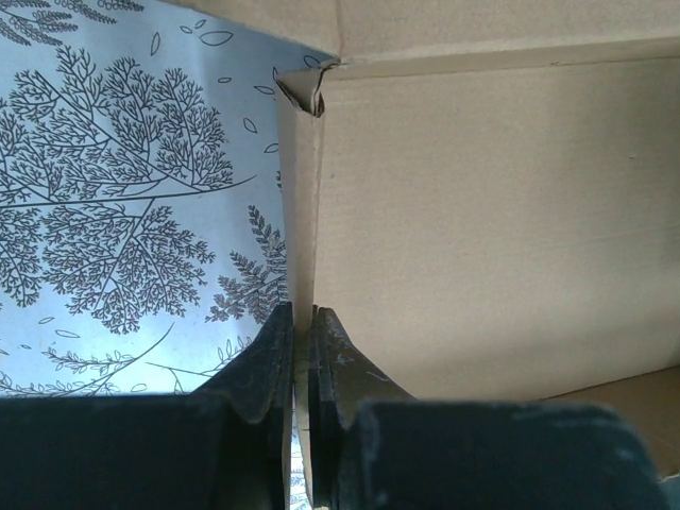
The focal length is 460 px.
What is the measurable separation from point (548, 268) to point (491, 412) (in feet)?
0.664

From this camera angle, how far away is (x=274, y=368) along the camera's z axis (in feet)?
0.293

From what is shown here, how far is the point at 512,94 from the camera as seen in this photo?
0.571 feet

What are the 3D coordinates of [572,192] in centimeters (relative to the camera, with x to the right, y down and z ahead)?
(9.9, -2.7, 20.1)

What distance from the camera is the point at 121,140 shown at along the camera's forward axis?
159mm

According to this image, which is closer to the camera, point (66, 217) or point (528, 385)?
point (66, 217)

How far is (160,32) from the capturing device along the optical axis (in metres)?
0.152

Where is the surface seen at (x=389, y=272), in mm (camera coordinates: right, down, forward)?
(20, 7, 193)

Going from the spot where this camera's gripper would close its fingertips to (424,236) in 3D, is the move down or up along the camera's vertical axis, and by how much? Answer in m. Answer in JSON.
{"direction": "up", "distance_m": 0.028}

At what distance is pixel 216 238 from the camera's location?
0.600 ft

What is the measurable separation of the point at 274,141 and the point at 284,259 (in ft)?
0.164

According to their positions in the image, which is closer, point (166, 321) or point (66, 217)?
point (66, 217)

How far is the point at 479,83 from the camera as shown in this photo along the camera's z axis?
16.9 centimetres

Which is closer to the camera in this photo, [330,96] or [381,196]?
[330,96]

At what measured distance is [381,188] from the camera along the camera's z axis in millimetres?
176

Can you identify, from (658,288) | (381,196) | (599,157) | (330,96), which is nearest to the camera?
(330,96)

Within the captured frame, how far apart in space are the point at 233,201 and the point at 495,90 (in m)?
0.108

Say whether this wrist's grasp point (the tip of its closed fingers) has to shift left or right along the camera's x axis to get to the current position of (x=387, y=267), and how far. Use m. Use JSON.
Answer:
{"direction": "right", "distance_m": 0.030}

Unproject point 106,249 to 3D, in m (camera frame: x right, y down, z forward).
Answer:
(-0.090, -0.002, 0.171)

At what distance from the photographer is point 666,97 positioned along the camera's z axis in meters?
0.194

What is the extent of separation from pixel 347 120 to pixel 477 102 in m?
0.050

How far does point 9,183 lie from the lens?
15.2 centimetres

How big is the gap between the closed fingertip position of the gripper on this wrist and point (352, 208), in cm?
4.9

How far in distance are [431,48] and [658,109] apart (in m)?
0.142

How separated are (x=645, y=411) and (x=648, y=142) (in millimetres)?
147

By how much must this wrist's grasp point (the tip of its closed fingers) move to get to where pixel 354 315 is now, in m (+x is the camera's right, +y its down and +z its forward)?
(0.016, 0.005, 0.049)

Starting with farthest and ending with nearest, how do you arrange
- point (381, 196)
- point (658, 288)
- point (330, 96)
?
1. point (658, 288)
2. point (381, 196)
3. point (330, 96)
